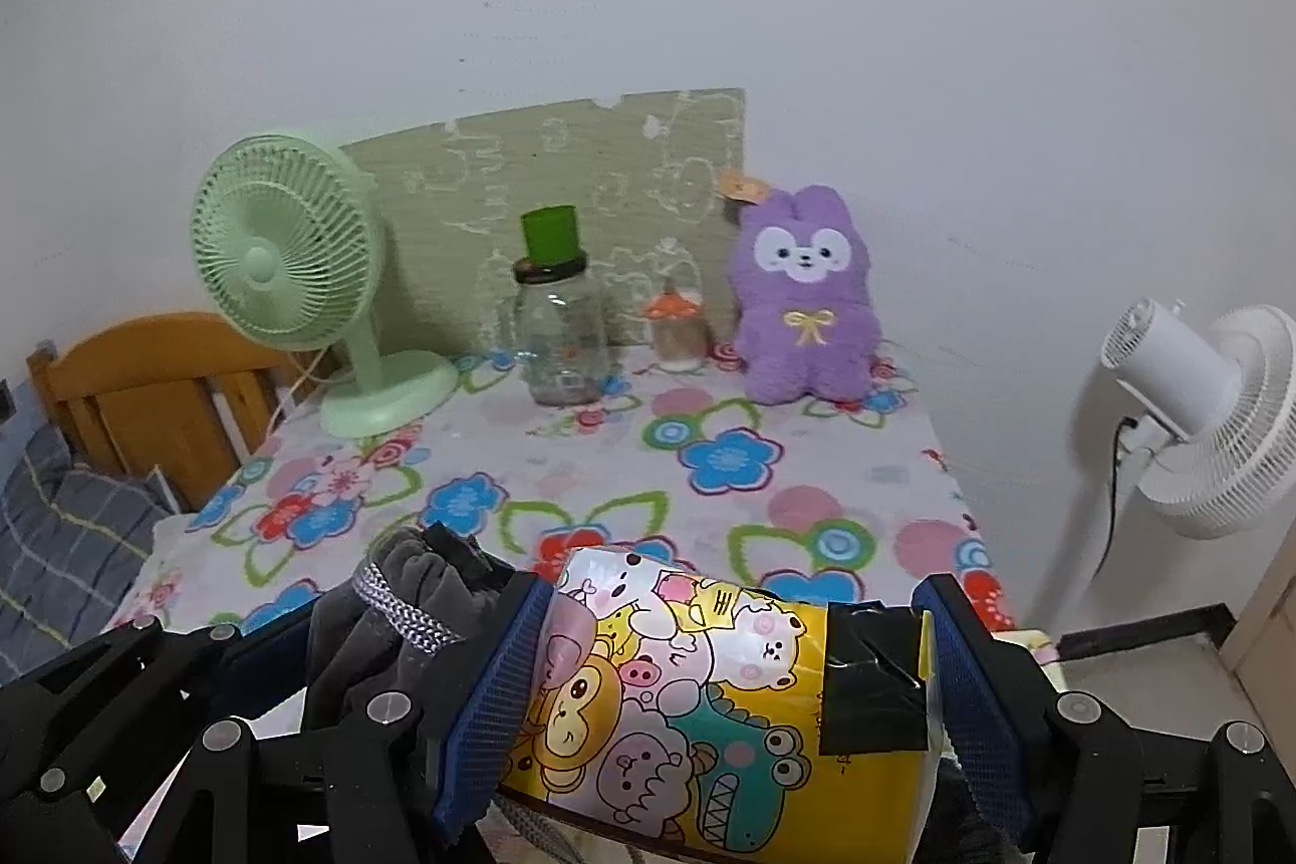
Suppose the image is a map with north at the bottom. Is the cartoon tissue pack at [686, 711] north of the green fan at [289, 245]? Return JSON. -> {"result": "yes"}
Is the sign of range_to(the cartoon tissue pack at [686, 711]) minus range_to(the purple plush at [797, 268]) negative or positive? Return JSON. -> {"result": "negative"}
If someone pokes the left side of the cartoon tissue pack at [686, 711] from the camera's perspective, does it slide farther or closer with respect to the green fan at [289, 245]? Return JSON. -> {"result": "farther"}
With equal real widths, which would appear wider in the image: the purple plush at [797, 268] or the cartoon tissue pack at [686, 711]? Return JSON. -> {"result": "the cartoon tissue pack"}
If my eyes are on the cartoon tissue pack at [686, 711] and I'm where the camera is, should I glance right or left to spot the green fan at [289, 245]? Return JSON. -> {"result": "left"}
When handing tools across in bottom-to-top image order, which of the cartoon tissue pack at [686, 711] or the green fan at [289, 245] passes over first? Return JSON. -> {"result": "the cartoon tissue pack"}
